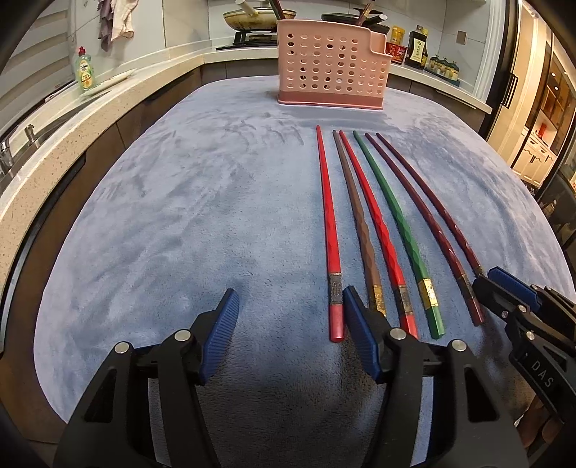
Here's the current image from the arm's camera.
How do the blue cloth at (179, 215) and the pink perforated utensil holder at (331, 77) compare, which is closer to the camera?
The blue cloth.
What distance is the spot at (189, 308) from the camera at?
115mm.
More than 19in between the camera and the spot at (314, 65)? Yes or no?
No.
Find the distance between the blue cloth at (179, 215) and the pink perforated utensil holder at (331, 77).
297mm.
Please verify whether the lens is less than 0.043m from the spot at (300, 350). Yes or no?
No.
